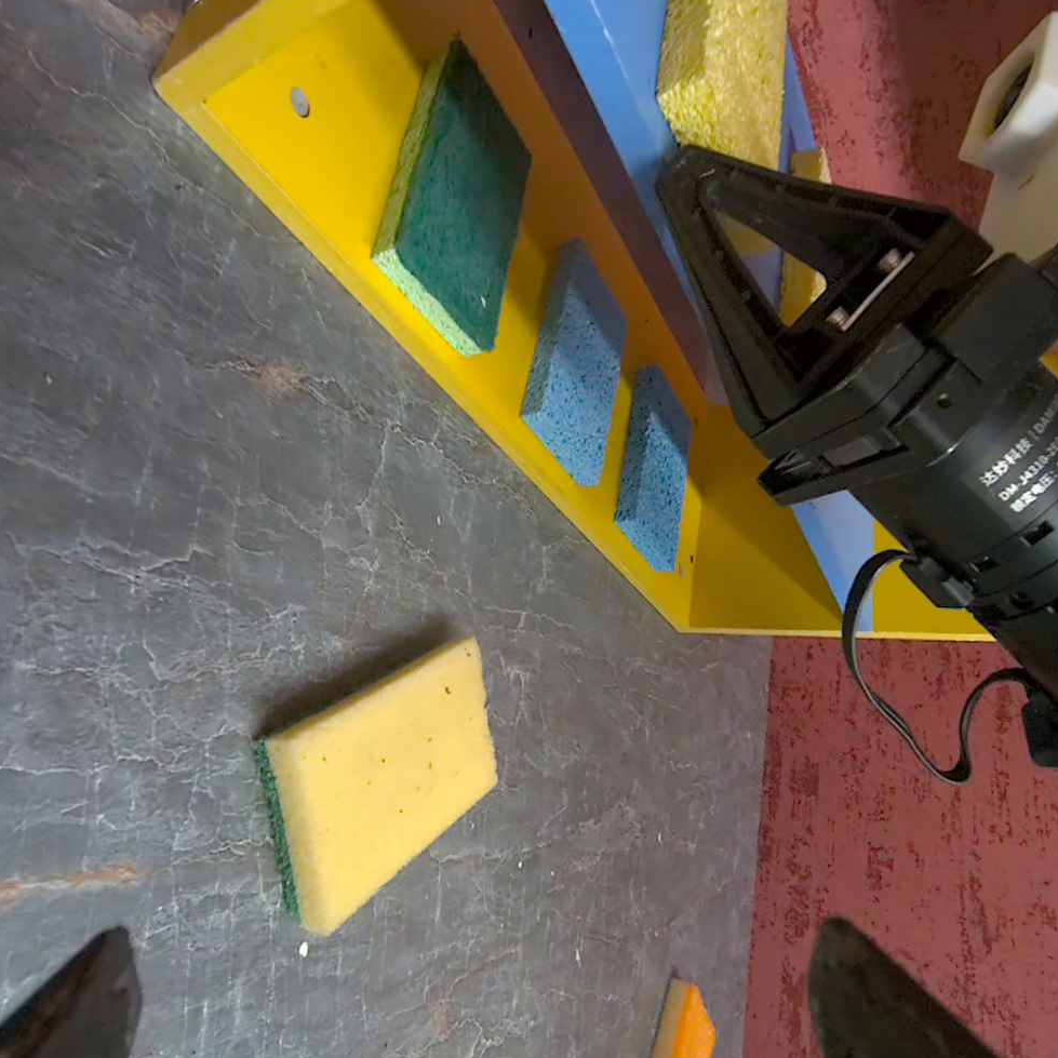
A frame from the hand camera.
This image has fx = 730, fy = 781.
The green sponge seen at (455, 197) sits 32.7 centimeters from the camera.
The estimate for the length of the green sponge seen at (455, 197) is 12.0 centimeters.
